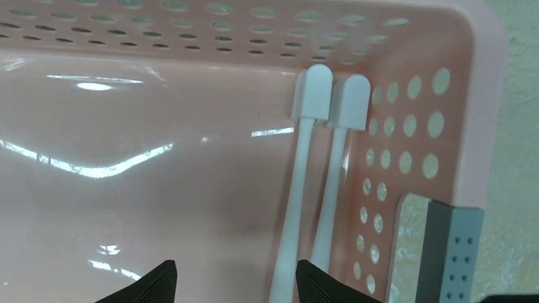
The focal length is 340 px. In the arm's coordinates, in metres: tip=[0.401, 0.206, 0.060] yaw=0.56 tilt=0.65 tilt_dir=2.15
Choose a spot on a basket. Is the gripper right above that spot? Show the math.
Basket: pixel (100, 125)
Where the gripper would land: (237, 239)
Gap right in the picture ≈ -0.074 m
Gap up in the picture ≈ 0.065 m
Picture right, in the arm's axes = (cos(yaw), sin(yaw)) = (cos(0.56), sin(0.56)) = (0.847, 0.531)
Picture up, in the arm's axes = (-sin(yaw), cos(yaw)) = (-0.531, 0.847)
Move = gap right · picture right + gap up · picture up = -0.074 · (0.847, 0.531) + 0.065 · (-0.531, 0.847) = (-0.097, 0.016) m
Goal = tip + move = (0.401, 0.206) + (-0.097, 0.016) = (0.304, 0.222) m
Length of the move = √((-0.097)² + 0.016²) = 0.098 m
Lined up (within 0.02 m)? 0.098 ≥ 0.02, so no
